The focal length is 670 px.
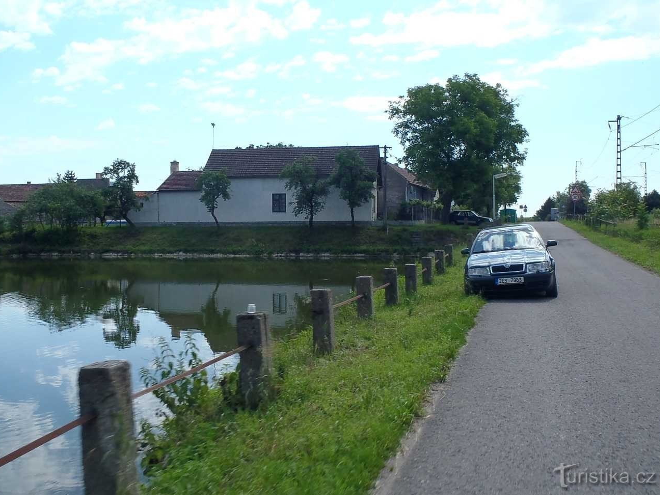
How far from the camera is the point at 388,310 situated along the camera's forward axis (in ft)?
44.9

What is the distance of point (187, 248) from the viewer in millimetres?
49622

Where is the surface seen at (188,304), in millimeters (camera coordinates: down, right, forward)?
(1841, -4549, 21429)

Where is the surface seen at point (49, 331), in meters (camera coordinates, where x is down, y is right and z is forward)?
(2.04, -6.83, 16.17)

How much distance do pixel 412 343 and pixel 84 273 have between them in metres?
29.8

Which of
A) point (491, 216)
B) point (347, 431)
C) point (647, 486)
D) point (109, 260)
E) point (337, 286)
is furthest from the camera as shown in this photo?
point (491, 216)

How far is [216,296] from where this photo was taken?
2401 centimetres

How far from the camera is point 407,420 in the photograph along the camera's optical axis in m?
5.99

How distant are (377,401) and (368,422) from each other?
2.37 feet

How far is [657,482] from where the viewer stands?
4.56m

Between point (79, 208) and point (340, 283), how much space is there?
31.3 m

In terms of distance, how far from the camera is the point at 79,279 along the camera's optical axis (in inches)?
1249

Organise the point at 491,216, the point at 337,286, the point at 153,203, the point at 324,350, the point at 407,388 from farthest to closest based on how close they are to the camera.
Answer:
the point at 491,216 → the point at 153,203 → the point at 337,286 → the point at 324,350 → the point at 407,388

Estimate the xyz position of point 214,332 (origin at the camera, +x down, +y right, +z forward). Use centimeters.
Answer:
(196, -265, 1537)

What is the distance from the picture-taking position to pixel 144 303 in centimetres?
2176

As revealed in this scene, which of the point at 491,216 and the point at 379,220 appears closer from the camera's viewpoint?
the point at 379,220

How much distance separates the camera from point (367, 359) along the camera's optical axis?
8736mm

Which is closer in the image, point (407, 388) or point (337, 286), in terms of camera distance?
point (407, 388)

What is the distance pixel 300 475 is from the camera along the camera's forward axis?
4.81 metres

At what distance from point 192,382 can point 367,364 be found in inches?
84.4

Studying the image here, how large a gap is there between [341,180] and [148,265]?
15.6 m

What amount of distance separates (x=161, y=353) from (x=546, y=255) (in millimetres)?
8597

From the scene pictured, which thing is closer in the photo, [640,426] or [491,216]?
[640,426]
